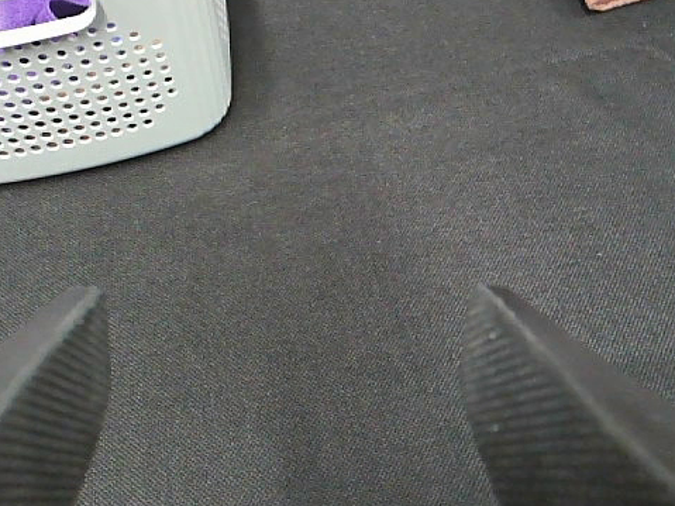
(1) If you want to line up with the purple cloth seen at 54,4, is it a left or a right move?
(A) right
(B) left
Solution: (B)
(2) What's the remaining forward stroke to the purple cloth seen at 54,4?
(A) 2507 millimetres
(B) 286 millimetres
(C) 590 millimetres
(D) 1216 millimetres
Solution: (B)
